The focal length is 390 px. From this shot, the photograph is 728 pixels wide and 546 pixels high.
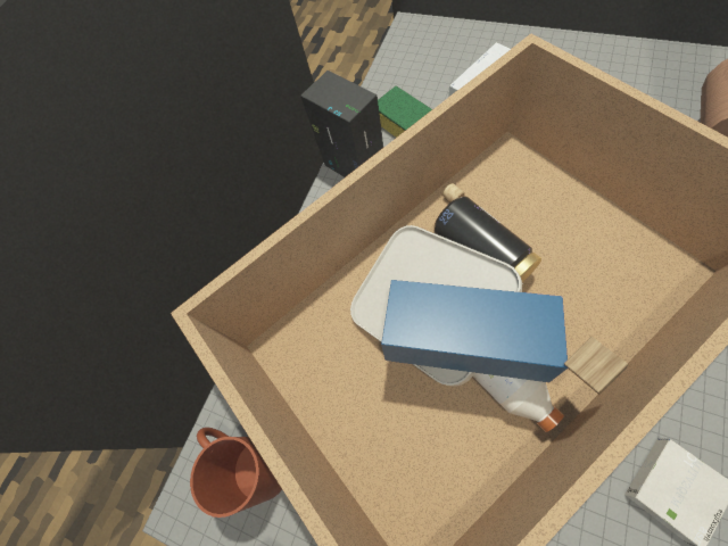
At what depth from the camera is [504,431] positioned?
495 mm

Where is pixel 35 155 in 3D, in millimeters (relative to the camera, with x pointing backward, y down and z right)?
(-528, -161, -450)

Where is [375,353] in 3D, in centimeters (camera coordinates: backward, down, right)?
(-55.8, 11.6, 1.7)

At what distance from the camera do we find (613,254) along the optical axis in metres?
0.568

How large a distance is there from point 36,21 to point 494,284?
66.7 centimetres

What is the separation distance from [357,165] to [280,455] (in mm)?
435

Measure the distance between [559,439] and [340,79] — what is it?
1.860 ft

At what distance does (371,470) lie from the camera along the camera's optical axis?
499mm

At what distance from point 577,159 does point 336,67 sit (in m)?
1.528

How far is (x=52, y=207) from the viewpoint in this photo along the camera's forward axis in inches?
22.34

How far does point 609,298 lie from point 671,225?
138 mm

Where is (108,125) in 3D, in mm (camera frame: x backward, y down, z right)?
(-611, -234, -405)

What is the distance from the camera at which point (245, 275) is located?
46.1 centimetres

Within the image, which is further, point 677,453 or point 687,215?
point 687,215

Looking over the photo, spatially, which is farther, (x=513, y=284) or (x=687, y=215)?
(x=687, y=215)

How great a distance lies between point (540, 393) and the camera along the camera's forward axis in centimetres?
45.6

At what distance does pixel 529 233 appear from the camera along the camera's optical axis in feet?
1.965

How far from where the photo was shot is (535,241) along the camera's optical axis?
1.944ft

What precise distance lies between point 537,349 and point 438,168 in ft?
1.070

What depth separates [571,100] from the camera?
541mm

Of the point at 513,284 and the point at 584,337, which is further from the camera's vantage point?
the point at 584,337
